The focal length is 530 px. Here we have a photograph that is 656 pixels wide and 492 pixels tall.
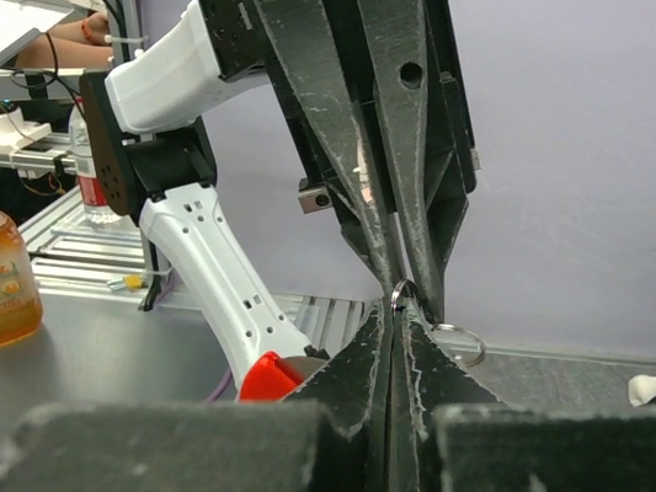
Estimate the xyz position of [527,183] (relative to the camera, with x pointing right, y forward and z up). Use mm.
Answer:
(264, 675, 82)

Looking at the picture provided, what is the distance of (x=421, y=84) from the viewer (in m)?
0.172

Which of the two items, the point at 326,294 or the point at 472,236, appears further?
the point at 326,294

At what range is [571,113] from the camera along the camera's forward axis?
2.044 ft

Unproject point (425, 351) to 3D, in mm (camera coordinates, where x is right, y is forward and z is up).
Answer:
(19, 101, -20)

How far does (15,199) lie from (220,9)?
43.09 inches

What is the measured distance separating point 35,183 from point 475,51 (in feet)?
3.252

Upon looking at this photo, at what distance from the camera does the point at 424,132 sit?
170 millimetres

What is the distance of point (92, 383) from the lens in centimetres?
65.1

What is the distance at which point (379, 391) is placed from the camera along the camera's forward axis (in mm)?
85

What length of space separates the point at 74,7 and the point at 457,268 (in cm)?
53.8

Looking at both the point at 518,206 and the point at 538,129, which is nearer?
the point at 538,129

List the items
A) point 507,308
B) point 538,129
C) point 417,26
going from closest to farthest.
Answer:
point 417,26, point 538,129, point 507,308

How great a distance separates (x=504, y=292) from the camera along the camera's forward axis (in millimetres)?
756

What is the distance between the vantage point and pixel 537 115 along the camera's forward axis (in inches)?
24.87

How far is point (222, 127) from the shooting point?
28.20 inches

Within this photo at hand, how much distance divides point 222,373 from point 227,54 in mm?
434

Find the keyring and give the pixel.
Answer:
(403, 289)
